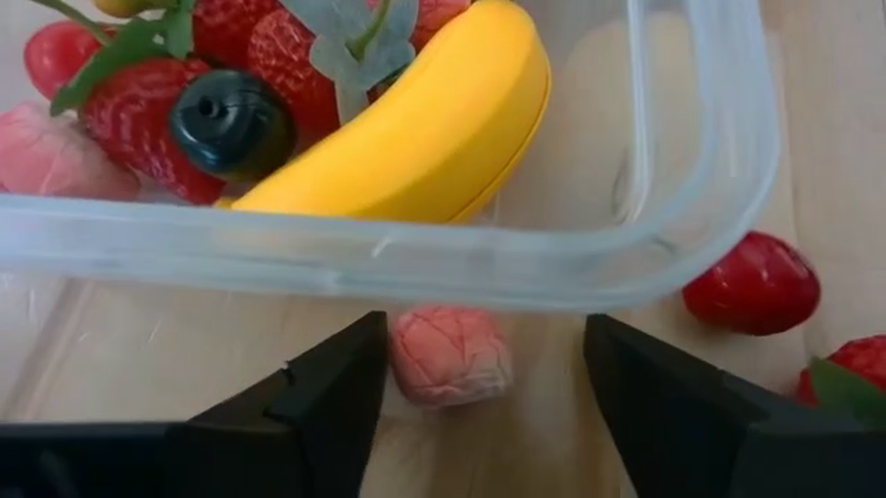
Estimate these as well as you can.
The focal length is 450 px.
If the pale pink fruit located at column 57, row 165 tows the banana behind it, which way is the pair heading in the image, right or left?
Options: right | left
left

Which of the image's two halves, right or left, should you print if you want the green leaf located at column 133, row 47 out of the print?
Options: left | right
right

A lid slides in horizontally and hides the banana only after hiding the green leaf. From which side of the image does it enter: left or right?
Options: left | right
left

